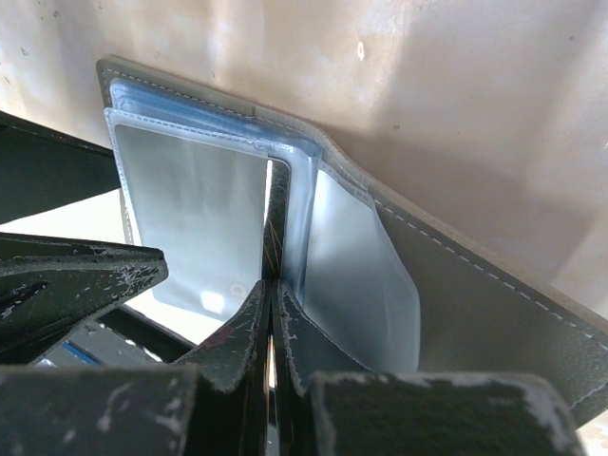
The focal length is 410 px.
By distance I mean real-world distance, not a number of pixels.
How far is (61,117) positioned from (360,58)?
12.4 cm

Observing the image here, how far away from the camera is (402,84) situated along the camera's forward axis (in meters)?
0.093

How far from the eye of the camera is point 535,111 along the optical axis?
0.085 m

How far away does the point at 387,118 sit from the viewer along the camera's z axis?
0.099 m

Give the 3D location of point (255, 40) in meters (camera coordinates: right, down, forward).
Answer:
(-0.012, -0.047, 0.102)

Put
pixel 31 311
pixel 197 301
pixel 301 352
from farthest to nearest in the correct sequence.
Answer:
pixel 197 301, pixel 31 311, pixel 301 352

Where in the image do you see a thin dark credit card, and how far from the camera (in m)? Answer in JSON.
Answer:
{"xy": [274, 218], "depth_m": 0.125}

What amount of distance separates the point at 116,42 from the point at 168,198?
0.050 metres

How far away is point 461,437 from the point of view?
0.031 meters

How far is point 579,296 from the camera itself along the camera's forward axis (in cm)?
10.3

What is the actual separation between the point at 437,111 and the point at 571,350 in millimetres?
69

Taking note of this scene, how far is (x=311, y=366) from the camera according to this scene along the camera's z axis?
0.075 metres

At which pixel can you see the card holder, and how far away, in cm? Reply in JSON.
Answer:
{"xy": [488, 313], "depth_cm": 11.0}

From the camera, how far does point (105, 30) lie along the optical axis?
12.2 centimetres

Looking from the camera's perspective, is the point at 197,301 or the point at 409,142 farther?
the point at 197,301

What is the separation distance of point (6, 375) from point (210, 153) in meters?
0.095

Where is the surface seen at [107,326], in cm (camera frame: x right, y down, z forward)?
(-12.7, 6.4, 25.8)

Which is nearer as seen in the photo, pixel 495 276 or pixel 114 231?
pixel 495 276

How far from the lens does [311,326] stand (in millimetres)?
99
